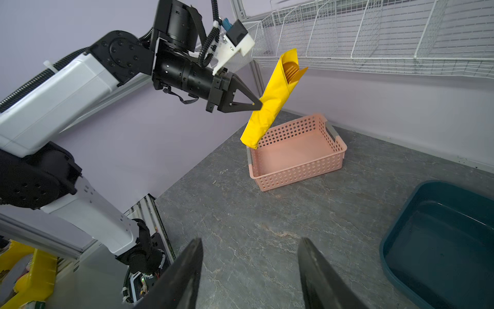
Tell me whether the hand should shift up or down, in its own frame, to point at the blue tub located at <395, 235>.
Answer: down
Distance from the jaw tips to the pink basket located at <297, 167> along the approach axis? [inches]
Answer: roughly 15 inches
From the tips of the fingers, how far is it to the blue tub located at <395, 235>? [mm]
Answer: roughly 443 millimetres
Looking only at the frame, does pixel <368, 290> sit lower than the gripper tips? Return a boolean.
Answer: true
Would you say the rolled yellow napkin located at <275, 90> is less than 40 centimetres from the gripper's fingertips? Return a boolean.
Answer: true
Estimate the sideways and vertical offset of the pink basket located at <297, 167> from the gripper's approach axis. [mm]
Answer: right by 148 millimetres, down by 193 millimetres
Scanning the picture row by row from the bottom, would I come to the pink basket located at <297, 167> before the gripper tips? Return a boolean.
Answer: false
